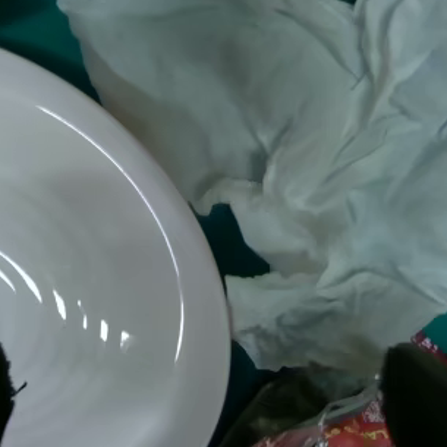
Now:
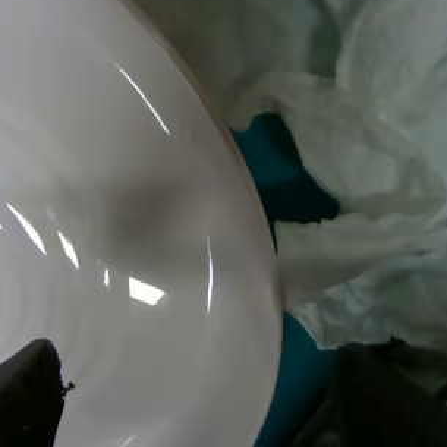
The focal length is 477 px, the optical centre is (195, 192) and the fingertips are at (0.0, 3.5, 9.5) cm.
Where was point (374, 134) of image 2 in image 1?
[287, 221]
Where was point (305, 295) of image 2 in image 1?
[246, 328]
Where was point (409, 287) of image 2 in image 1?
[323, 325]
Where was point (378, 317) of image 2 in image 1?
[301, 347]
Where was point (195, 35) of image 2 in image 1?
[176, 154]
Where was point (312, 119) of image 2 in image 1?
[249, 209]
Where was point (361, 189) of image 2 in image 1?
[281, 256]
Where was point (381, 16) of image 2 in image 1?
[290, 153]
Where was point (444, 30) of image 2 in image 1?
[328, 161]
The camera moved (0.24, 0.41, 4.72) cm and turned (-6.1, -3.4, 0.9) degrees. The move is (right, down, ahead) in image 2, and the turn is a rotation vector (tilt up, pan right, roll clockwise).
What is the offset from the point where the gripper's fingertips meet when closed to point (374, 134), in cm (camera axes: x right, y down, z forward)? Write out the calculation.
In image 1: (287, 221)
Lens distortion: small
Without the rotation = (287, 221) rotated by (6.1, 3.4, -0.9) degrees = (317, 169)
Shift in x = 317 - 374 = -57 px
Pixels from centre = 317 - 195 = 122 px
Depth = (focal length * move right - pixels from centre * move ahead) / shift = (477 * 0.24 - 122 * 4.72) / (-57) = (114.48 - 575.84) / (-57) = -461.36 / (-57) = 8.1 cm
Right of the camera = (x - centre x) * depth / focal length = (374 - 195) * 8.1 / 477 = 3.0 cm
Down from the camera = (y - centre y) * depth / focal length = (134 - 192) * 8.1 / 477 = -1.0 cm
From the fingertips = (right, down, depth) - fingertips = (3.0, -1.0, 8.1) - (0.0, 3.5, 9.5) = (3.0, -4.5, -1.4) cm
Between the fingers? no
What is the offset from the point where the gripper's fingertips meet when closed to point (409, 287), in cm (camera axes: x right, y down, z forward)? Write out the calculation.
In image 1: (323, 325)
Lens distortion: small
Without the rotation = (323, 325) rotated by (6.1, 3.4, -0.9) degrees = (352, 271)
Shift in x = 352 - 409 = -57 px
Pixels from centre = 352 - 195 = 157 px
Depth = (focal length * move right - pixels from centre * move ahead) / shift = (477 * 0.24 - 157 * 4.72) / (-57) = (114.48 - 741.04) / (-57) = -626.56 / (-57) = 11.0 cm
Right of the camera = (x - centre x) * depth / focal length = (409 - 195) * 11.0 / 477 = 4.9 cm
Down from the camera = (y - centre y) * depth / focal length = (287 - 192) * 11.0 / 477 = 2.2 cm
From the fingertips = (right, down, depth) - fingertips = (4.9, 2.2, 11.0) - (0.0, 3.5, 9.5) = (4.9, -1.3, 1.5) cm
Between the fingers? no
